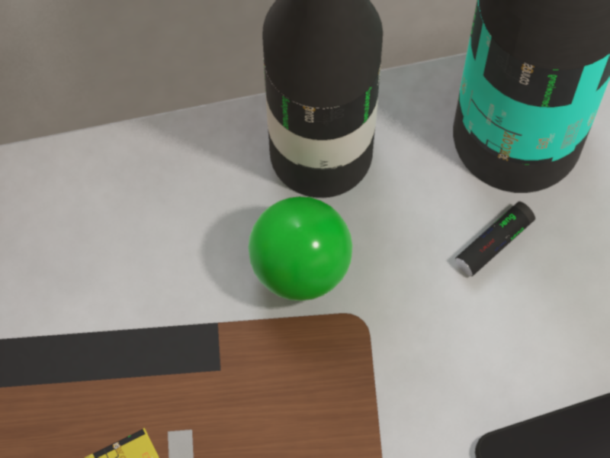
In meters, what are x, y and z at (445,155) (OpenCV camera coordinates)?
(0.081, -0.042, 0.894)

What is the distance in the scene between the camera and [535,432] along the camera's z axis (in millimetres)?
825

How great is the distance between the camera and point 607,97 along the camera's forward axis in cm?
90.8

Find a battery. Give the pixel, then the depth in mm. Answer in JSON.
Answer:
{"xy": [495, 238], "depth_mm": 860}

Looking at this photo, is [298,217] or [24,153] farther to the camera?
[24,153]

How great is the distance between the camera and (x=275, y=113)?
81.1 cm

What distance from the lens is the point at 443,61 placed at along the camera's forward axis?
917 millimetres

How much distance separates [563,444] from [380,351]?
0.363 ft

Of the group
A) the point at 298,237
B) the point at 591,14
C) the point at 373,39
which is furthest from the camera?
the point at 298,237

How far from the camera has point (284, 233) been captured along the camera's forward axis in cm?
81.7

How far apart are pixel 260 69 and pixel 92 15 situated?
0.189 m

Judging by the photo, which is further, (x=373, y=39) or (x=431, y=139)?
(x=431, y=139)

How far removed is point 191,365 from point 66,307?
7.8 centimetres

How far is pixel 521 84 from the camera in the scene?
76.7 cm

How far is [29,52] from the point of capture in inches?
47.94

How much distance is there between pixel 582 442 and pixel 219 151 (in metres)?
0.263

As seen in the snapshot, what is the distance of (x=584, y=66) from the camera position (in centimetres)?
74.6

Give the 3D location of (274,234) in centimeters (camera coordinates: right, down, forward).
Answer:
(-1.6, 0.3, 81.9)
